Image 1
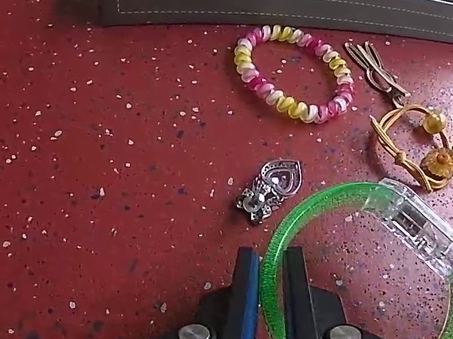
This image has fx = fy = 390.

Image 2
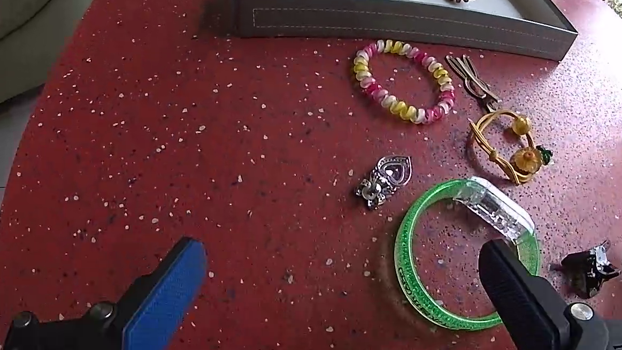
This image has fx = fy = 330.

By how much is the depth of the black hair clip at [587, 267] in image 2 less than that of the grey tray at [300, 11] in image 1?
91 mm
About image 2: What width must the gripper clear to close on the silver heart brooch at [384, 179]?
Approximately 16 mm
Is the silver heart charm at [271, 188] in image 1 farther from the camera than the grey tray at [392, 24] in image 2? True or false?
False
